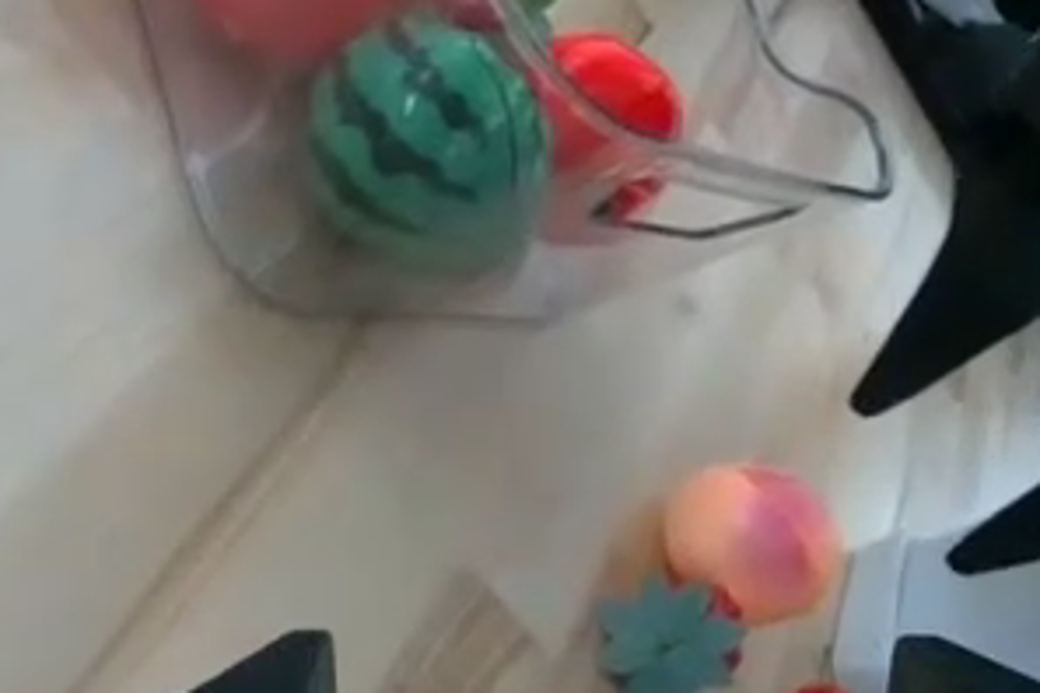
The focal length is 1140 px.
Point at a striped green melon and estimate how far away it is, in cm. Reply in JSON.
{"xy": [425, 145], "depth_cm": 25.0}
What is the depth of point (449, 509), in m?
0.267
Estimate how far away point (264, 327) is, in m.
0.240
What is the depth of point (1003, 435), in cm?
53.2
